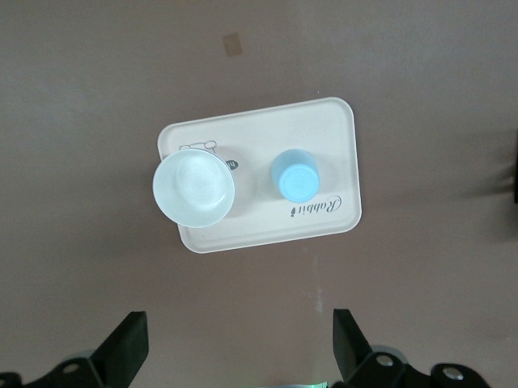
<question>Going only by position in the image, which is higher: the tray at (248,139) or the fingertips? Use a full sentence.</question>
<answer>The tray at (248,139) is higher in the image.</answer>
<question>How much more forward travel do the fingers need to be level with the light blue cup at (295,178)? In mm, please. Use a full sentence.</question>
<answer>Looking down the gripper's axis, the fingertips are behind the light blue cup at (295,178) by 269 mm.</answer>
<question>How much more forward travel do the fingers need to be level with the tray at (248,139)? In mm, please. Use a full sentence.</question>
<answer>Looking down the gripper's axis, the fingertips are behind the tray at (248,139) by 341 mm.</answer>
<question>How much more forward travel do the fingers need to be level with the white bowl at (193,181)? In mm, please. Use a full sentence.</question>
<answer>Looking down the gripper's axis, the fingertips are behind the white bowl at (193,181) by 337 mm.</answer>
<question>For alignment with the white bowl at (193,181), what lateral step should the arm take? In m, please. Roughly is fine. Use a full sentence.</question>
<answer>To be in line with the white bowl at (193,181), the fingertips should slide 0.10 m to the left.</answer>
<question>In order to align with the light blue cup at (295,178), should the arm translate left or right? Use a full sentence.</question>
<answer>The light blue cup at (295,178) lies to the gripper's right.</answer>
